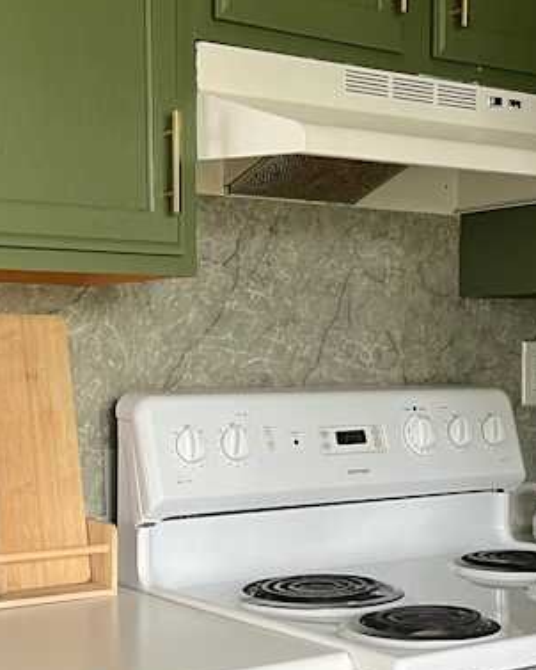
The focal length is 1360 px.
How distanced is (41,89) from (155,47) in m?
0.19

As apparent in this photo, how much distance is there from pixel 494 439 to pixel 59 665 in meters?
1.18

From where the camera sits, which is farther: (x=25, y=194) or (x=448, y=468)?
(x=448, y=468)

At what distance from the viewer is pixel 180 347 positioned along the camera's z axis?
2.31 m

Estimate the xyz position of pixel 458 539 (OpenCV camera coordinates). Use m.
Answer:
(0.35, 0.38, 2.48)

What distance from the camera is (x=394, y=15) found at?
85.1 inches

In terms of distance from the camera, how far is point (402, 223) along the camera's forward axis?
2.61m

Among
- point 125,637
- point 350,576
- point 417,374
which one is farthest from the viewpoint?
point 417,374

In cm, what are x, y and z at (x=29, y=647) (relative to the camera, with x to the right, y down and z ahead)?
(-30, 39, 169)

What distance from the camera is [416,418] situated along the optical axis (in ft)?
8.01

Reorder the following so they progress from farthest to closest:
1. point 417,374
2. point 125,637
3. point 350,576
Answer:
point 417,374, point 350,576, point 125,637

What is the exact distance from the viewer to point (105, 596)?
202 centimetres

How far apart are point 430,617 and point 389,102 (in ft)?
2.62

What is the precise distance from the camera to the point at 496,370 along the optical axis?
275cm

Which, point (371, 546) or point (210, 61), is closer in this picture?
point (210, 61)

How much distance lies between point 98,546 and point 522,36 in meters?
1.09

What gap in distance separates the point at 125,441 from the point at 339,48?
27.2 inches

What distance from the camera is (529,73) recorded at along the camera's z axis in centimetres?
232

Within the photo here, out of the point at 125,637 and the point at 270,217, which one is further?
the point at 270,217

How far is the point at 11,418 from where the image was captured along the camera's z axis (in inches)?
80.8

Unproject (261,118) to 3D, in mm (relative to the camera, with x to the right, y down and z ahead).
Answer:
(-9, -299, 1928)

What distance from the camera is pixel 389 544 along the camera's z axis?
2386 mm

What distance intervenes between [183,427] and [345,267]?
527 mm
